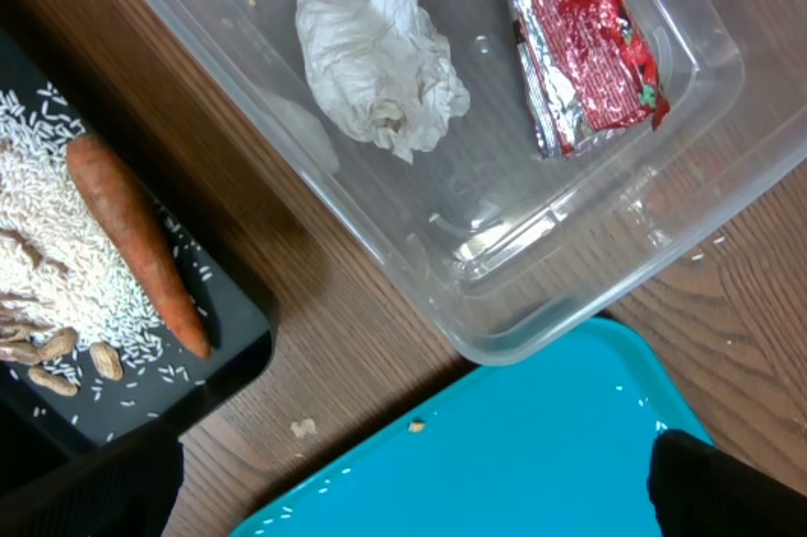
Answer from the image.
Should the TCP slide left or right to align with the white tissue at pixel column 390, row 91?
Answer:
The answer is left.
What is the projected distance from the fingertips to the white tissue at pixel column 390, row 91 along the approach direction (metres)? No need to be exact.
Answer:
I'd say 0.15 metres.
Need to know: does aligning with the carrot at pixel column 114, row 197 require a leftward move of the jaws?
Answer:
yes
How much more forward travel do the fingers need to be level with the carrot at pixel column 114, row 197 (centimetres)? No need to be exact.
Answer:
About 16 centimetres, forward only.
